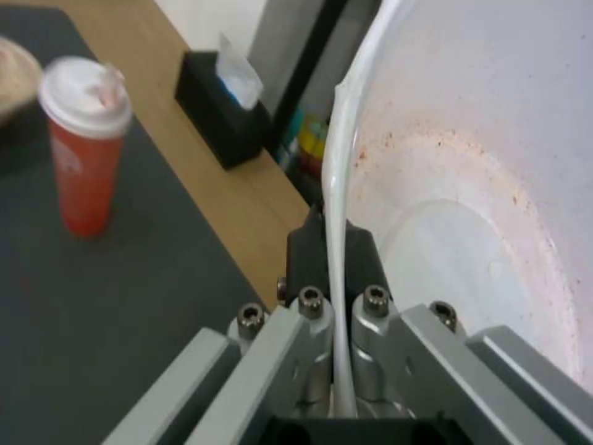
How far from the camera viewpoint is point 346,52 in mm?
1122

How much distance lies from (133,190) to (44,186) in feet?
0.418

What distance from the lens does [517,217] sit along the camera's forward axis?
0.636 ft

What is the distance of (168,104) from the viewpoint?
70.5cm

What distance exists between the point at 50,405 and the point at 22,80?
0.377 m

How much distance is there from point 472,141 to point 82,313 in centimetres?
49.4

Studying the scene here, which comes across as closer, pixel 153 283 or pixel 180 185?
pixel 153 283

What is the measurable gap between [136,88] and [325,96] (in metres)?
0.709

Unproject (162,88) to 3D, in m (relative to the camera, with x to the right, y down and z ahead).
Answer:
(-0.323, -0.240, 0.718)

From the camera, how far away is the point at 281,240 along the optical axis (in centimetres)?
68.9

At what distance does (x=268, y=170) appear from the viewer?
0.782 metres

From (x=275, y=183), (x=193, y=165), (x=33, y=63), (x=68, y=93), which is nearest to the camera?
(x=68, y=93)

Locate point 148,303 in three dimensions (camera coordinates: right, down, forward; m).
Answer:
(-0.235, 0.096, 0.474)

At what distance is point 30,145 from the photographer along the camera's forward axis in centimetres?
49.0

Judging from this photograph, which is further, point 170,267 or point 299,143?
point 299,143

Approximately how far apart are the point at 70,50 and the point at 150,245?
1.267 ft

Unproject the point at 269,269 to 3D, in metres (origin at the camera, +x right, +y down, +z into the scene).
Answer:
(-0.058, 0.075, 0.633)

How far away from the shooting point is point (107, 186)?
0.423 meters

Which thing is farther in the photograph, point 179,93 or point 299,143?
point 299,143

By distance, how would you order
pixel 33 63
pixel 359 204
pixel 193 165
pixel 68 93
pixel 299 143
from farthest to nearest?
pixel 299 143 → pixel 193 165 → pixel 33 63 → pixel 68 93 → pixel 359 204

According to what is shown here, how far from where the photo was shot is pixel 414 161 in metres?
0.191

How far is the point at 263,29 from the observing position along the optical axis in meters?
0.742

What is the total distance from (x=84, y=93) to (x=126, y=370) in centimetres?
27.7
